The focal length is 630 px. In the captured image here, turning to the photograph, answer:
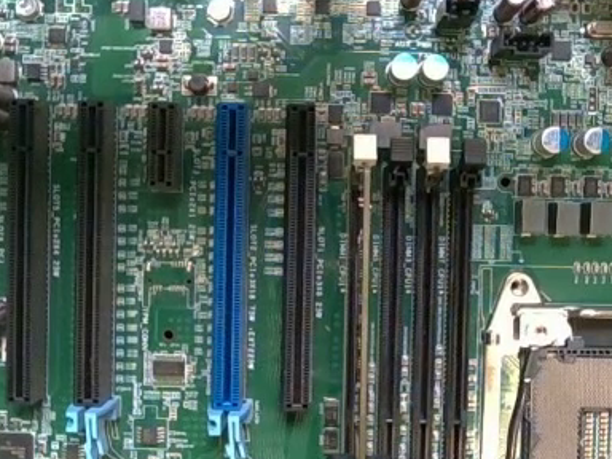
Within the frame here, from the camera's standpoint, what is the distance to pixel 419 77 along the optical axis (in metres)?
0.19

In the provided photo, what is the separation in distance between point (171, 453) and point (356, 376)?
0.06 meters

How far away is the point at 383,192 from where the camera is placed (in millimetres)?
191

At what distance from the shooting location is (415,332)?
192 millimetres

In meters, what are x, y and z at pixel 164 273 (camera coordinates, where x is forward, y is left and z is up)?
(0.193, 0.043, -0.014)

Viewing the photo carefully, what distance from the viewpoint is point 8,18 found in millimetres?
193

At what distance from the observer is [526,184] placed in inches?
7.59

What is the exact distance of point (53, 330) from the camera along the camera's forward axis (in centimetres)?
19.2

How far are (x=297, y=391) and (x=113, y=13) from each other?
12.8 centimetres

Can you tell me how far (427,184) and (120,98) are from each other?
3.83 inches

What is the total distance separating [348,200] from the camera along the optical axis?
19.3cm

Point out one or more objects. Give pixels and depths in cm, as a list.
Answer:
- ram [359, 329]: 19.1 cm
- white end clip [362, 147]: 17.5 cm

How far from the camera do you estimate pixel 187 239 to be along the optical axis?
0.19 meters

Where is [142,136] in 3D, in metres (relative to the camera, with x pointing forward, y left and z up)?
(0.193, 0.050, 0.029)
